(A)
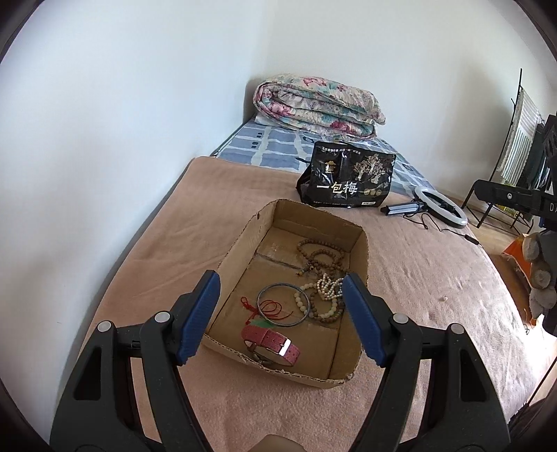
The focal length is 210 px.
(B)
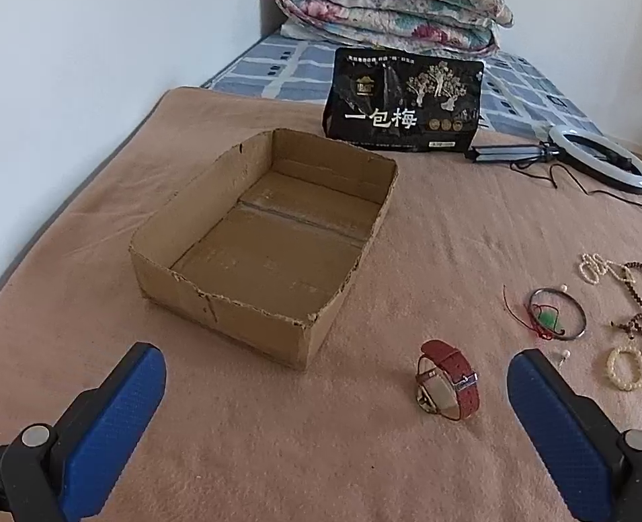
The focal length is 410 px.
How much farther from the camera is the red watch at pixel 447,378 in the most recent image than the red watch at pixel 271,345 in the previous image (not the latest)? 96 millimetres
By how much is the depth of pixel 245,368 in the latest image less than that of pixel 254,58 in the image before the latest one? 610 millimetres
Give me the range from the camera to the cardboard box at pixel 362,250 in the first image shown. 317 millimetres
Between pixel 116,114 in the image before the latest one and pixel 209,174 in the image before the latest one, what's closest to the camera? Pixel 116,114 in the image before the latest one
